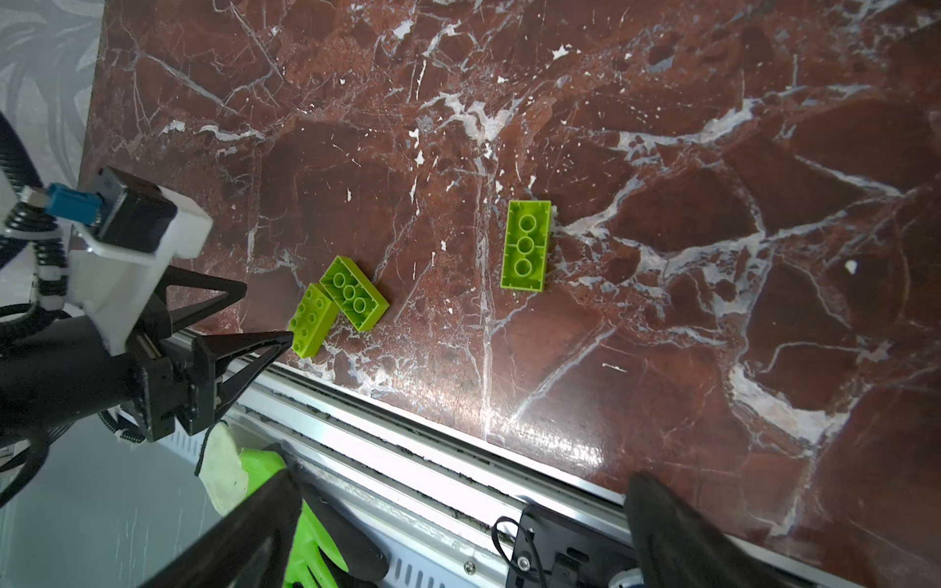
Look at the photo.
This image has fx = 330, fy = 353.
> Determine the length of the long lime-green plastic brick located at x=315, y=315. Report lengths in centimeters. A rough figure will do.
6 cm
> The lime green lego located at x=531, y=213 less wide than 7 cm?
yes
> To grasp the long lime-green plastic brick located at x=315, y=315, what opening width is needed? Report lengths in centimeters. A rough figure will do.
4 cm
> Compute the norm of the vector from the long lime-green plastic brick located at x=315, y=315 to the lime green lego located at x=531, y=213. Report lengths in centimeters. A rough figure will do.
22 cm
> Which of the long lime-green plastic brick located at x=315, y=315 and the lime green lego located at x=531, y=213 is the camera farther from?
the long lime-green plastic brick
